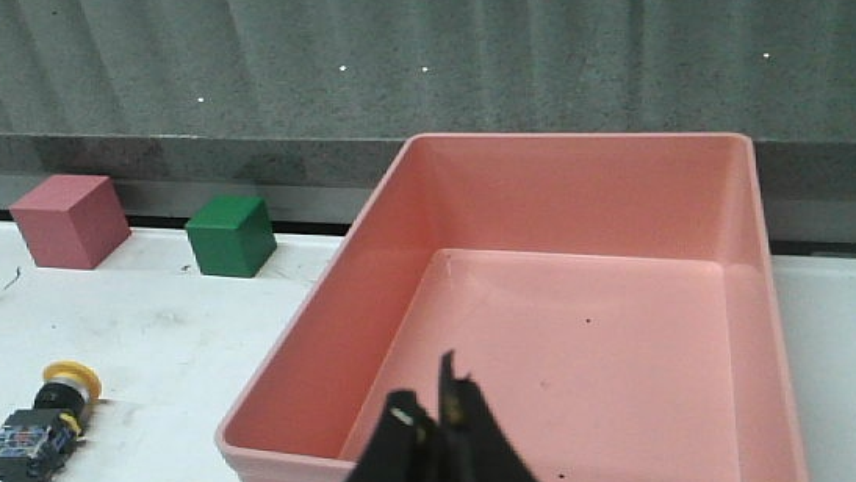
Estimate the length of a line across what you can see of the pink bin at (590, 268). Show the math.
Physical size ≈ 24.2 cm
Edges: (252, 381), (789, 381)
Size in the image = 789 - 252 = 537 px
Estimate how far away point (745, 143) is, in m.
0.511
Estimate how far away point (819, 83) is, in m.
0.596
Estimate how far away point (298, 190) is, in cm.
65.5
